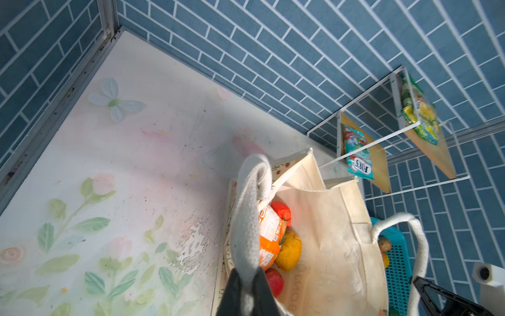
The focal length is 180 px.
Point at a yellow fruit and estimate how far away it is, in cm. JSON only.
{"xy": [288, 257], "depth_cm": 41.8}
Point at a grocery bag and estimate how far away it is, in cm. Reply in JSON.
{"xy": [335, 282], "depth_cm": 36.5}
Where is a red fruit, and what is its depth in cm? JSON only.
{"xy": [274, 278], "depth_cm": 41.3}
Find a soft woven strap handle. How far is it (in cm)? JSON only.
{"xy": [421, 270], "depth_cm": 29.9}
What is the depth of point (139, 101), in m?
0.47
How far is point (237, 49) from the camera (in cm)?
54.0
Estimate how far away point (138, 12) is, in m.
0.50
